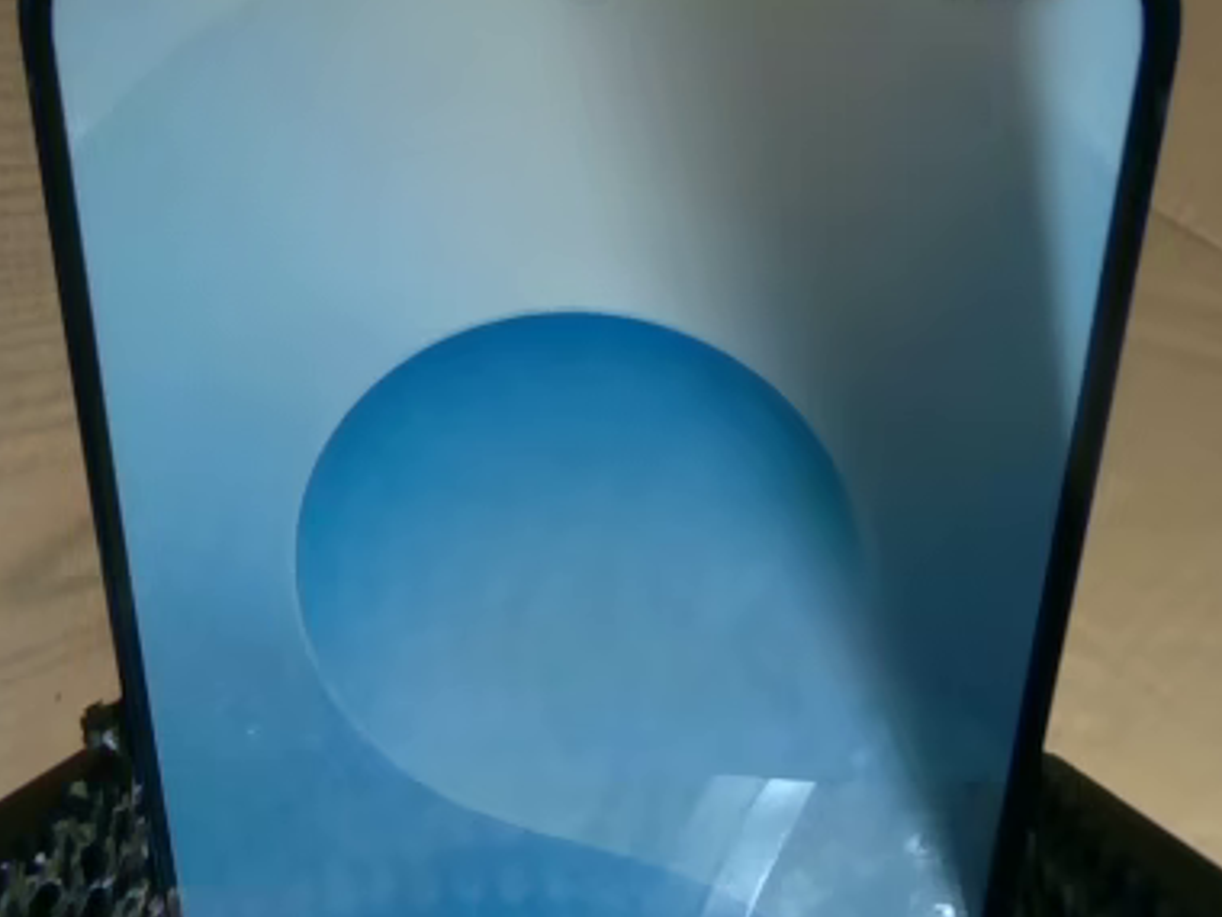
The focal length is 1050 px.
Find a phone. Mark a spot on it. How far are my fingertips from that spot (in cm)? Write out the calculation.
Where the fingertips would meet: at (573, 806), depth: about 9.5 cm
Phone: at (599, 188), depth: about 6.7 cm
Ahead = object depth - fingertip depth = 6.7 - 9.5 = -2.8 cm
Right of the fingertips: about 0.2 cm
Down from the fingertips: about -5.0 cm
Distance = sqrt(ahead^2 + right^2 + down^2) = sqrt((-2.8)^2 + 0.2^2 + (-5.0)^2) = 5.7 cm
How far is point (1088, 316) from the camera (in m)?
0.068
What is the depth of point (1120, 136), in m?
0.064
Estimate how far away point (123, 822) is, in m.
0.086
